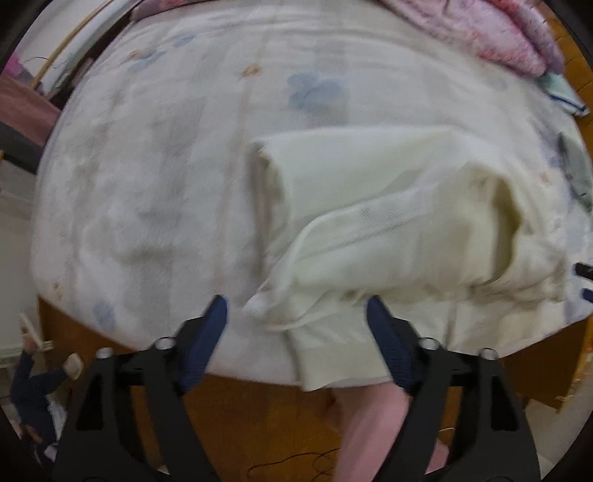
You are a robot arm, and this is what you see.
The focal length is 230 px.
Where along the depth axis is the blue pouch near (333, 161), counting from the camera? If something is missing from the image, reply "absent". absent
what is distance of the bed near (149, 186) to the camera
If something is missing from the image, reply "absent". Close to 27.5 centimeters.
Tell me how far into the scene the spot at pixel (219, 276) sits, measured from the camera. About 25.9 centimeters.
